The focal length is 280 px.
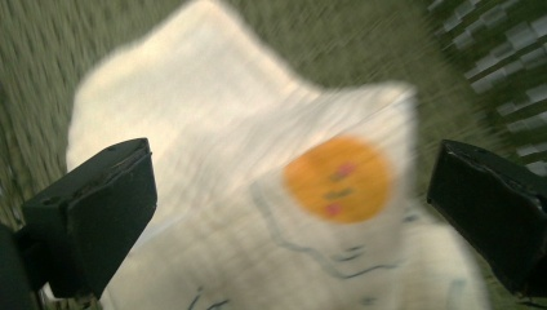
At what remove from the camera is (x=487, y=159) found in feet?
0.24

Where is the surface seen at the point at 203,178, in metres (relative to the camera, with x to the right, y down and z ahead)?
(-0.039, 0.013, 0.154)

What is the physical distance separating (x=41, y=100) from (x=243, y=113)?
0.389 ft

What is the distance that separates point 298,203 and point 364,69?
0.09 metres

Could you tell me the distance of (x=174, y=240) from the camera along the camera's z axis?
0.491ft

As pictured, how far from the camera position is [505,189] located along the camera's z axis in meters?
0.07

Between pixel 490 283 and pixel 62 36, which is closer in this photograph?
pixel 490 283

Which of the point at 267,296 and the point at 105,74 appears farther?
the point at 105,74

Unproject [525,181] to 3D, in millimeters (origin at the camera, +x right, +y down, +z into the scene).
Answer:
(58, 6, 64)

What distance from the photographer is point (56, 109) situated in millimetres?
162

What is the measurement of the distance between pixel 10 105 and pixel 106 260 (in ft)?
0.52

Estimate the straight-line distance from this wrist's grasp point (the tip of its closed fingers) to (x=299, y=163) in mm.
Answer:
42

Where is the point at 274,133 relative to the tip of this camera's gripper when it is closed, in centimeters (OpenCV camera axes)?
(-1.0, -1.4, 4.6)

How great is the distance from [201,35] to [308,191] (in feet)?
0.36

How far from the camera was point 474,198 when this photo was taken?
0.243 ft

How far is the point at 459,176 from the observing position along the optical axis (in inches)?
3.08

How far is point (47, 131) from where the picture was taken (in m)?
0.16

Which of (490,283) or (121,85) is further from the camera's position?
(121,85)

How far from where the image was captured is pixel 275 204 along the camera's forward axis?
150 millimetres

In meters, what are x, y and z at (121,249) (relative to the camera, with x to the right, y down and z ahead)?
(-0.040, 0.025, 0.073)

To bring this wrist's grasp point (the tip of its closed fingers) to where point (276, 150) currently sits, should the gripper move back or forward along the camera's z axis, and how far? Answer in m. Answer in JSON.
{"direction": "forward", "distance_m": 0.044}

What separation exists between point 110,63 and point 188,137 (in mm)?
67

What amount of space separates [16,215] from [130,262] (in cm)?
6.2

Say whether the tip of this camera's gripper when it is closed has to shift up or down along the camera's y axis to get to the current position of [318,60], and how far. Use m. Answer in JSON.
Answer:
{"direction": "up", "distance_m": 0.057}

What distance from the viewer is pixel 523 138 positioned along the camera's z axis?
139 millimetres
